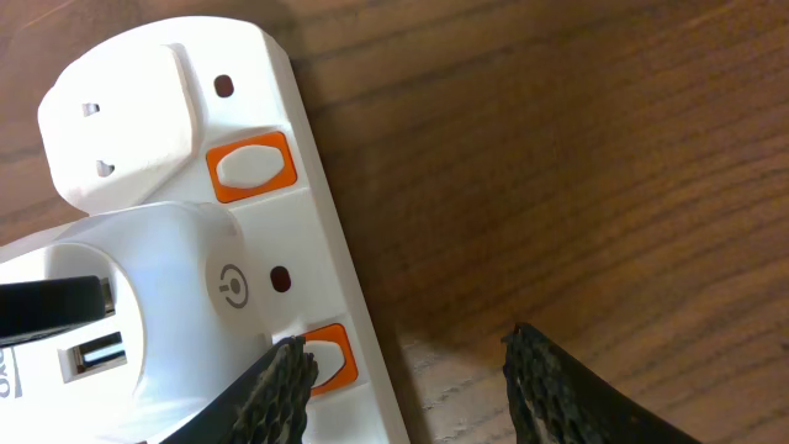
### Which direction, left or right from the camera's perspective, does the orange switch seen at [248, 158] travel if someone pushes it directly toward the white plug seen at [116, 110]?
left

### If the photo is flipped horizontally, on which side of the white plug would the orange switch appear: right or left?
left

